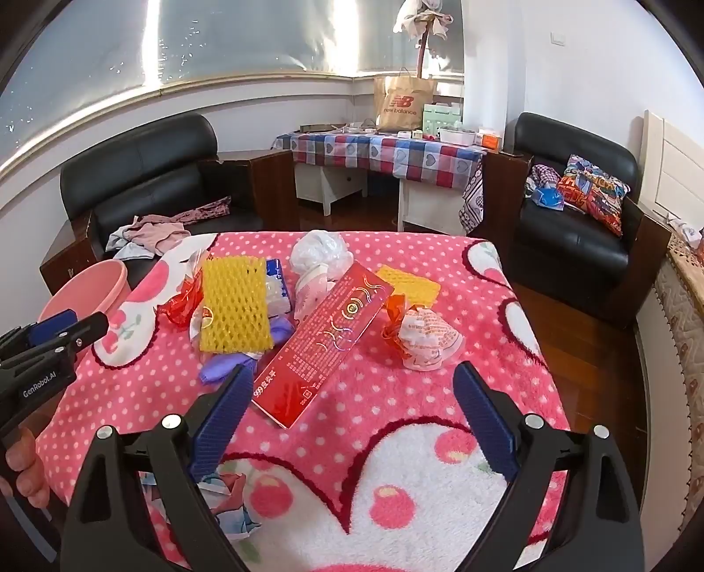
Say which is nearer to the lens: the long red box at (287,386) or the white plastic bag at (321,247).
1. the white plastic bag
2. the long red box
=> 2
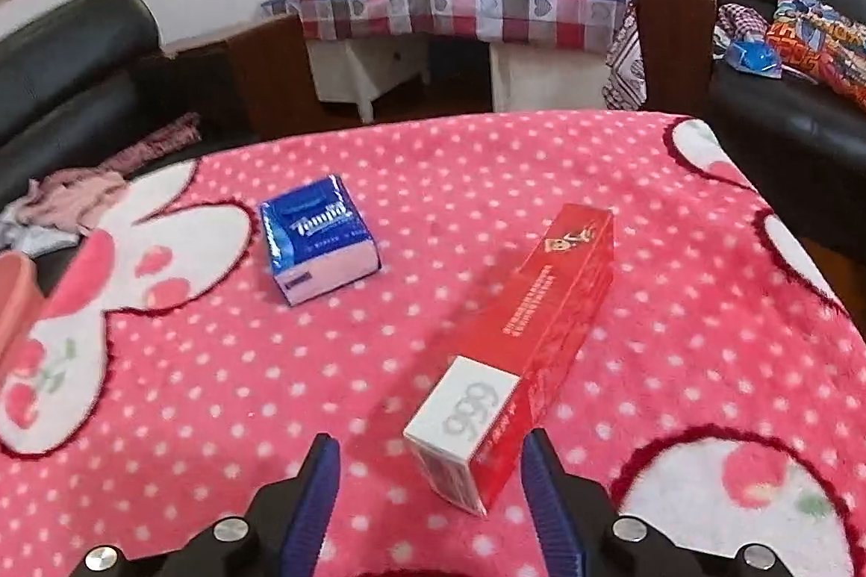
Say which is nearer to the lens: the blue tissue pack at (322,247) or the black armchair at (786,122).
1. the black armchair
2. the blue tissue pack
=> 2
